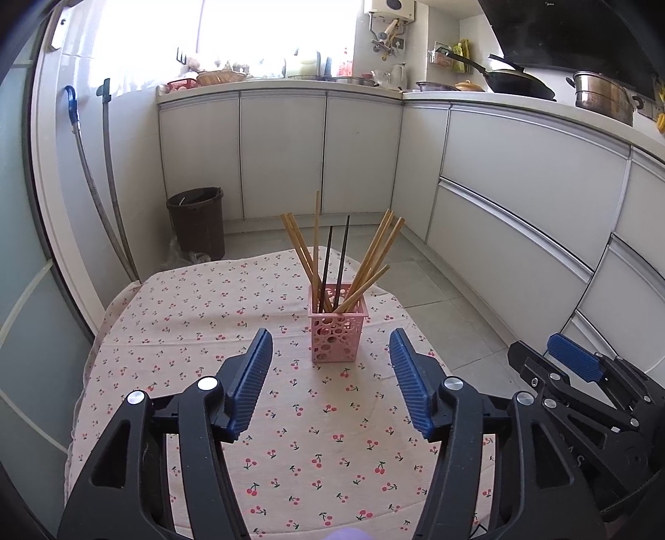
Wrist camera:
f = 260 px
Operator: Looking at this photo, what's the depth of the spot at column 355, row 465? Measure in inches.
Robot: 9.5 inches
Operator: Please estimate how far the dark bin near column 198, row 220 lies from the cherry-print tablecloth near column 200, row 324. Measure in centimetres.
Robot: 64.6 centimetres
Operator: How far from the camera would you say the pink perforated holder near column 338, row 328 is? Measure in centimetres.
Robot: 33.7 centimetres
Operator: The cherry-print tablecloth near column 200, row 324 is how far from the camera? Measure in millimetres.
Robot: 413 millimetres
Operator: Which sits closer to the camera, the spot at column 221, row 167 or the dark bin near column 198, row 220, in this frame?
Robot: the dark bin near column 198, row 220
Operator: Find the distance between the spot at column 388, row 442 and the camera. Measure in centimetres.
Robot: 26.7 centimetres
